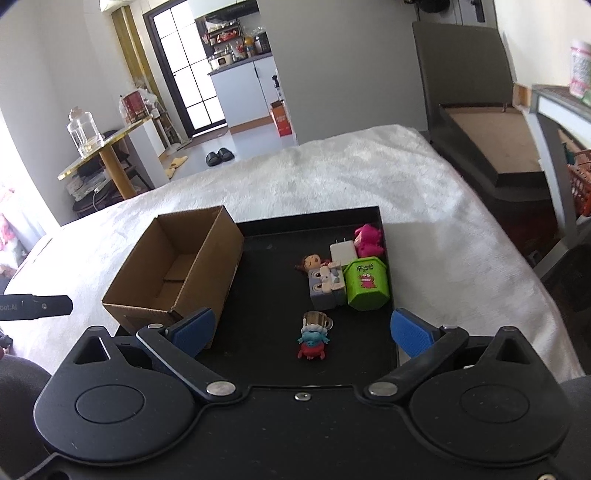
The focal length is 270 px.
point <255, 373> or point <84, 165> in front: point <255, 373>
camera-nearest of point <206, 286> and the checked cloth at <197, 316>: No checked cloth in this image.
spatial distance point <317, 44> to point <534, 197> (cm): 143.7
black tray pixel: <392, 355>
